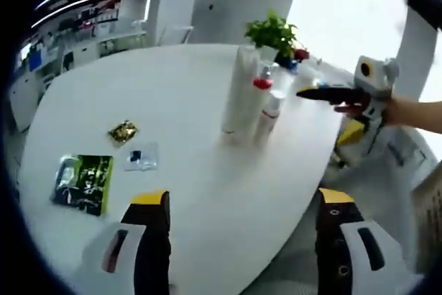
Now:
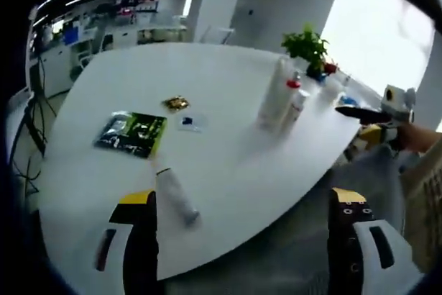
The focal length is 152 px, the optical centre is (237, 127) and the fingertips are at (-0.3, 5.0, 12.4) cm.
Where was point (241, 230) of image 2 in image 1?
[226, 288]
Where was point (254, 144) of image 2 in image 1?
[221, 174]
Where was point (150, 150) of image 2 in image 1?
[101, 205]
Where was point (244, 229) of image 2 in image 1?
[230, 286]
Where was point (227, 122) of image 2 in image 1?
[184, 148]
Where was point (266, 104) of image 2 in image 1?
[230, 114]
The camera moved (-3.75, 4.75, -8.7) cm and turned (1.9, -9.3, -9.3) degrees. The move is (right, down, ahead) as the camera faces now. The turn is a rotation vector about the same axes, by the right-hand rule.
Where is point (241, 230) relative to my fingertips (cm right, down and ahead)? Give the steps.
In image 1: (226, 288)
Lens distortion: too large to triangulate
Estimated depth ≈ 19.1 cm
Right of the camera ≈ 0.5 cm
Down from the camera ≈ 15.6 cm
From the fingertips = (right, down, depth) - fingertips = (0.5, 15.6, 19.1) - (-0.3, 5.0, 12.4) = (0.8, 10.6, 6.7) cm
Would the fingertips close on that exact spot? no
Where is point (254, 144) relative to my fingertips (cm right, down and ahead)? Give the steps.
In image 1: (221, 174)
Lens distortion: small
With the camera's turn undone = (221, 174) rotated by (-1.9, 9.3, 9.3) degrees = (238, 178)
Disparity in y = 178 - 144 = 34 px
Pixels from centre = 178 - 127 = 51 px
Depth = (focal length · move down - pixels from centre · move ahead) / disparity = (152 · 4.75 - 51 · (-8.7)) / 34 = (722 - (-443.7)) / 34 = 1165.7 / 34 = 34.3 cm
Right of the camera ≈ 3.7 cm
Down from the camera ≈ 4.0 cm
From the fingertips = (right, down, depth) - fingertips = (3.7, 4.0, 34.3) - (-0.3, 5.0, 12.4) = (4.0, -1.0, 21.9) cm
Would the fingertips close on that exact spot? no
